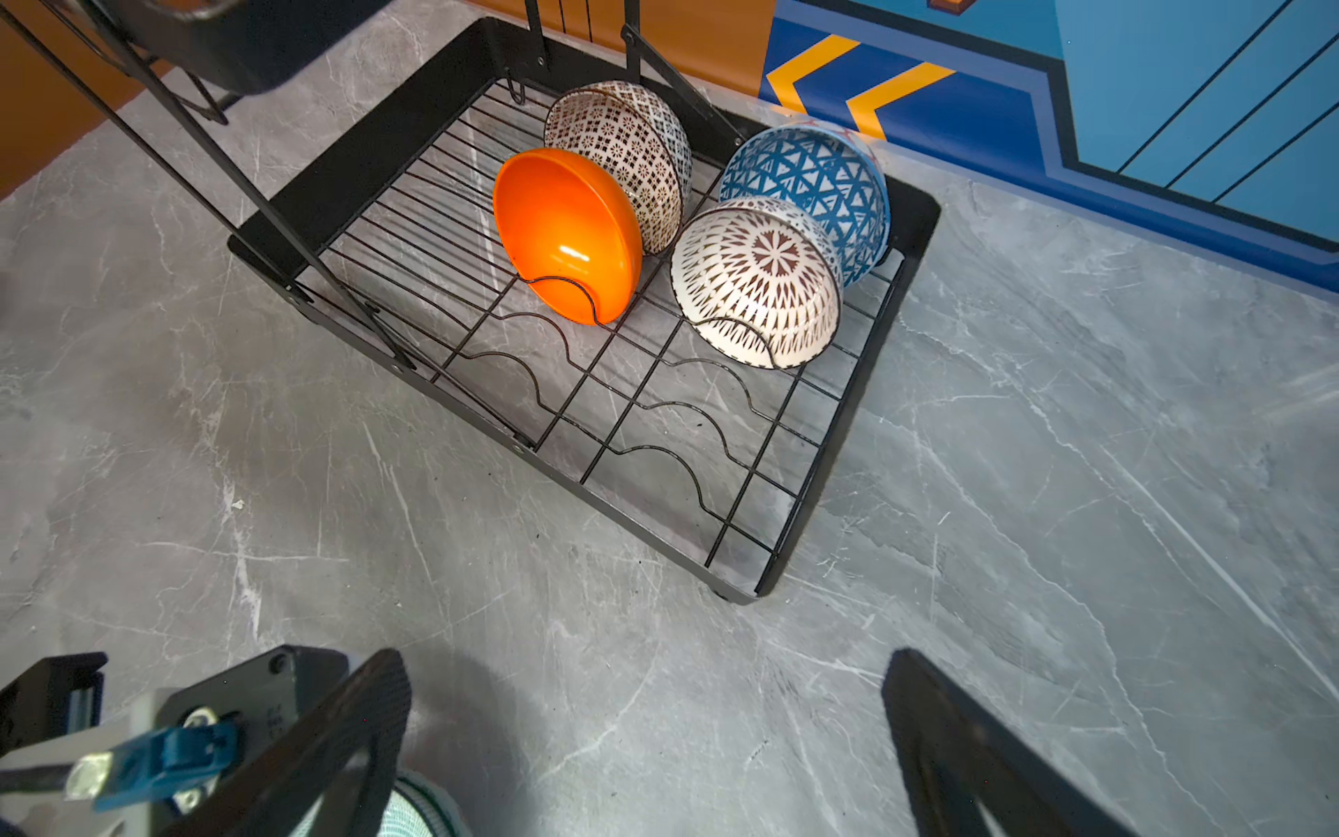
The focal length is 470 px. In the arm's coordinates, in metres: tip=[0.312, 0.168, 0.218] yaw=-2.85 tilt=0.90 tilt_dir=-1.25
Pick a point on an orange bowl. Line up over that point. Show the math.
Orange bowl: at (569, 232)
Where the gripper would land: (658, 646)
Error right in the picture ≈ -0.062 m
Error up in the picture ≈ 0.253 m
Picture right, in the arm's axes = (cos(yaw), sin(yaw)) = (cos(-2.85), sin(-2.85)) = (-0.958, -0.287)
Picture up, in the arm's axes = (-sin(yaw), cos(yaw)) = (0.287, -0.958)
Move = error right × picture right + error up × picture up = -0.062 × (-0.958, -0.287) + 0.253 × (0.287, -0.958) = (0.132, -0.225) m
New position = tip + move = (0.312, 0.168) + (0.132, -0.225) = (0.444, -0.057) m
Distance to move = √(0.132² + (-0.225)²) = 0.261 m
Already lined up (within 0.02 m)? 0.261 ≥ 0.02, so no
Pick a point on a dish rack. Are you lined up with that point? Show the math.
Dish rack: at (678, 408)
Where the gripper would land: (658, 646)
Error right in the picture ≈ 0.016 m
Error up in the picture ≈ 0.146 m
Picture right, in the arm's axes = (cos(yaw), sin(yaw)) = (cos(-2.85), sin(-2.85)) = (-0.958, -0.287)
Picture up, in the arm's axes = (-sin(yaw), cos(yaw)) = (0.287, -0.958)
Move = error right × picture right + error up × picture up = 0.016 × (-0.958, -0.287) + 0.146 × (0.287, -0.958) = (0.027, -0.144) m
New position = tip + move = (0.312, 0.168) + (0.027, -0.144) = (0.339, 0.024) m
Distance to move = √(0.027² + (-0.144)²) = 0.147 m
Lined up (within 0.02 m)? 0.147 ≥ 0.02, so no
